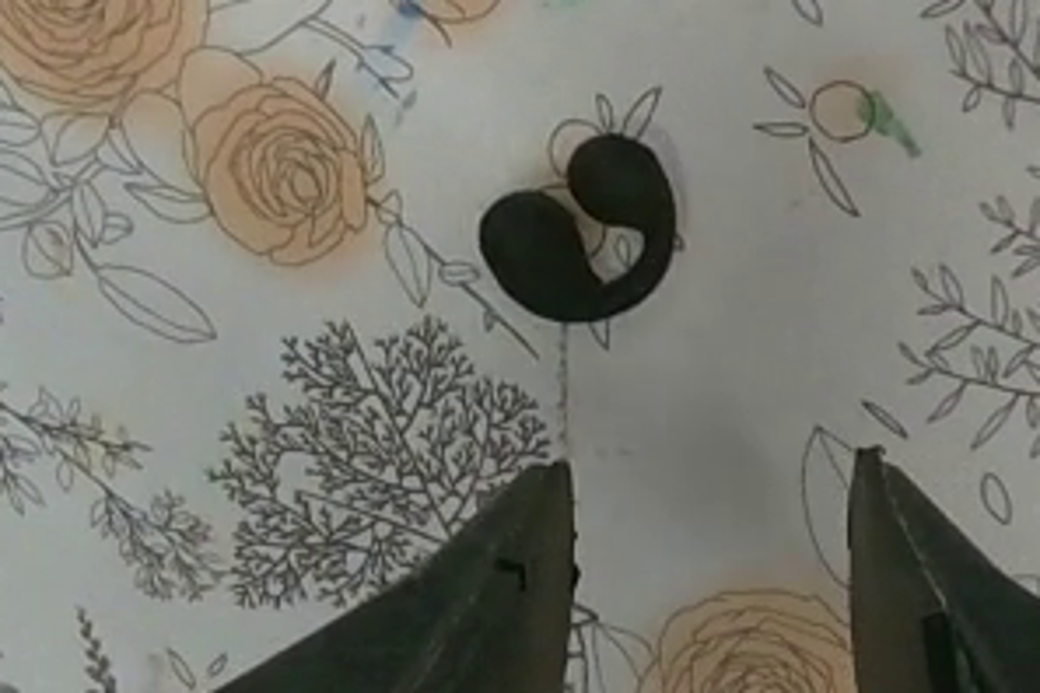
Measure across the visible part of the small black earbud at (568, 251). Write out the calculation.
Physical size: about 2.7 cm
Edge pixels: (505, 293), (666, 187)
Size in the image = sqrt((666 - 505)^2 + (293 - 187)^2) = 193 px
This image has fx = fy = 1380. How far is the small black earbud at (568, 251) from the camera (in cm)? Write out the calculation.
Distance = focal length * physical size / size in the image = 1380 * 2.7 / 193 = 19.3 cm
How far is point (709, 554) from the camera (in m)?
0.200
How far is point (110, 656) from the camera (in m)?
0.224
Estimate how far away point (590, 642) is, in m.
0.207
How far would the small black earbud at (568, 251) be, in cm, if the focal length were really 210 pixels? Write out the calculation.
Distance = focal length * physical size / size in the image = 210 * 2.7 / 193 = 2.9 cm
